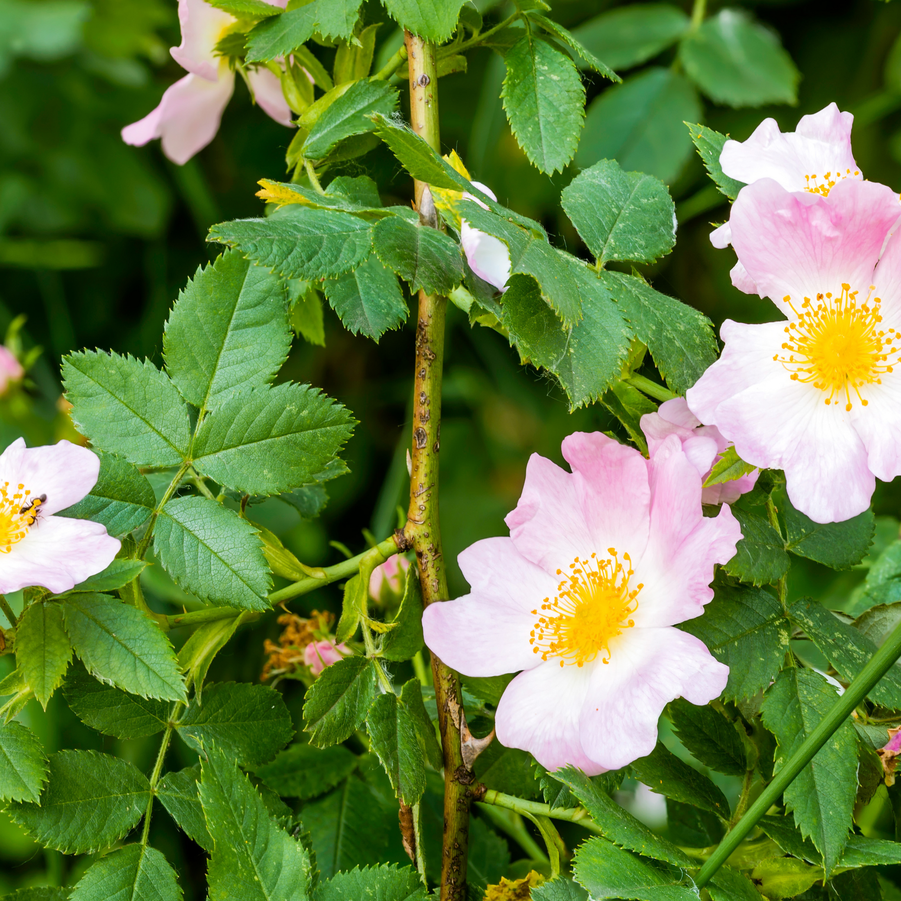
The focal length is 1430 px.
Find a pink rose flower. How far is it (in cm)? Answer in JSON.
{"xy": [590, 602], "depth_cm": 21.5}
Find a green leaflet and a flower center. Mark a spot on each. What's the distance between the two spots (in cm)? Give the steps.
Green leaflet: at (823, 770), depth ≈ 20.0 cm
Flower center: at (586, 611), depth ≈ 21.5 cm
Gap across the image ≈ 3.8 cm
Depth gap = 21.5 - 20.0 = 1.5 cm
Distance = √(gap across the image² + depth gap²) = √(3.8² + 1.5²) = 4.1 cm
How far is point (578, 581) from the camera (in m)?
0.220
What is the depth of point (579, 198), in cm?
22.4
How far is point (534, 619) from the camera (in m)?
0.220
